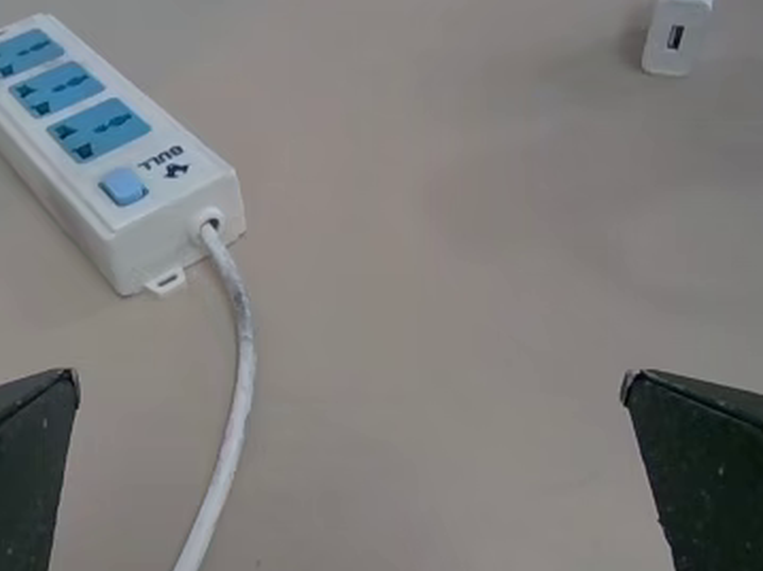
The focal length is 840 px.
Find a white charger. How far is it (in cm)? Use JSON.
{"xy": [685, 1], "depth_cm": 34.9}
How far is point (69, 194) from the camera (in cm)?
30.3
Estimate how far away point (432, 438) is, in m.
0.258
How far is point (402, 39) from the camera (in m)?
0.400
